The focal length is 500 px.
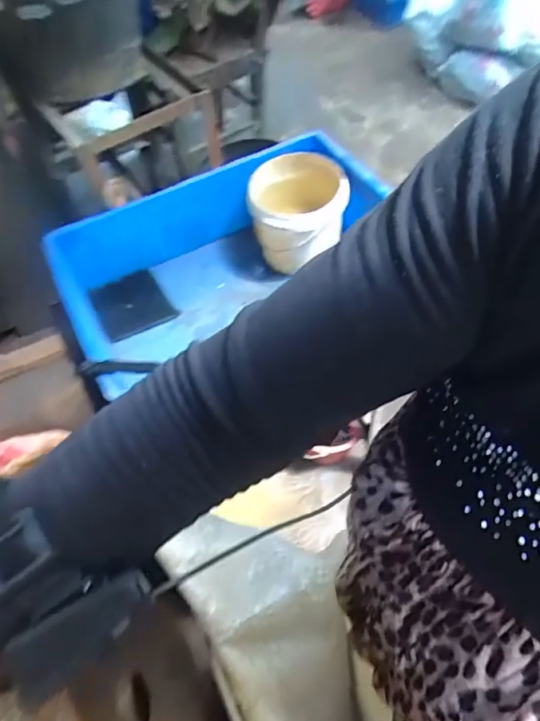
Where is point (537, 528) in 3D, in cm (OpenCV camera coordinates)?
(10.8, 6.8, 20.4)

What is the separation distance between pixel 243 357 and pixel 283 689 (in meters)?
0.429

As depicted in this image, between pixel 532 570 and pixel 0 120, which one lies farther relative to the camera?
pixel 0 120

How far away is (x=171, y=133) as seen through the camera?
6.710 feet

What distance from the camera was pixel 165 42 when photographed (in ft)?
5.701

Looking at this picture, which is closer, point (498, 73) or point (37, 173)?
point (37, 173)

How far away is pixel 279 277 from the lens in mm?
927

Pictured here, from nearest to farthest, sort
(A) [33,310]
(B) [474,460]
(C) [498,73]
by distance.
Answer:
(B) [474,460]
(A) [33,310]
(C) [498,73]

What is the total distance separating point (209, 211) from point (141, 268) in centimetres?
16.2

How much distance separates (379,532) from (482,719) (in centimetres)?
8.5

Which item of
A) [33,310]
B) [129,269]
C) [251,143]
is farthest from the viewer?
[251,143]

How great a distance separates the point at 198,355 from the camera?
0.283 m

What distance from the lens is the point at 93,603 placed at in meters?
0.259

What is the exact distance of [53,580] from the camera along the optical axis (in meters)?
0.259

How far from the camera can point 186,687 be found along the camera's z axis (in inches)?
17.30

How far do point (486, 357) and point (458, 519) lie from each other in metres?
0.075

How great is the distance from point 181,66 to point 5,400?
4.616 feet

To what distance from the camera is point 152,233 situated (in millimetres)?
893

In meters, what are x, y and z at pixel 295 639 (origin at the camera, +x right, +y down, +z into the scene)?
(0.029, 0.306, 0.555)

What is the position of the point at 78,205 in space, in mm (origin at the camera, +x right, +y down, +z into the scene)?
(-626, -506, 1650)

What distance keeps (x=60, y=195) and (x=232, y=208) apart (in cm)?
79.9

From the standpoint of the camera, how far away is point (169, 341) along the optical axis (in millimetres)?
874

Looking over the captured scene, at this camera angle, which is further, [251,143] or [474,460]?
[251,143]
